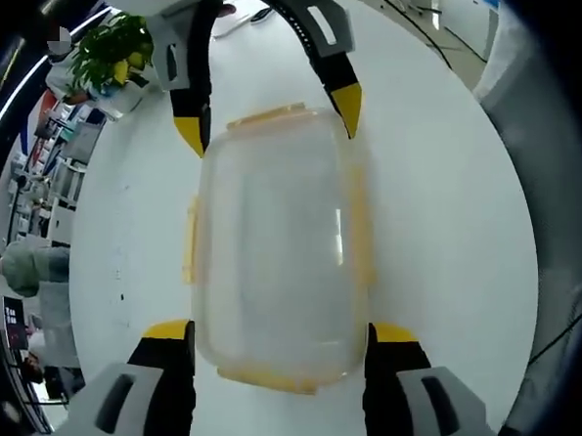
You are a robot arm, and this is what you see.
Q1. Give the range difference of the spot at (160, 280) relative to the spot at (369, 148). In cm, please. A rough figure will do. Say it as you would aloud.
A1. five centimetres

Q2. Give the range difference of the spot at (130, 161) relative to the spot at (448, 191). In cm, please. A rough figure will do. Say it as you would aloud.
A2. twenty-three centimetres

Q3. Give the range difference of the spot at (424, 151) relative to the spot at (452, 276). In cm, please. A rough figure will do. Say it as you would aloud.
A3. three centimetres

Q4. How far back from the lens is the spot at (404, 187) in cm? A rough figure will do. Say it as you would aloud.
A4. sixteen centimetres

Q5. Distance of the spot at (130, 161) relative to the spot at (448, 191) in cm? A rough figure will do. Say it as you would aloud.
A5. fifty-nine centimetres

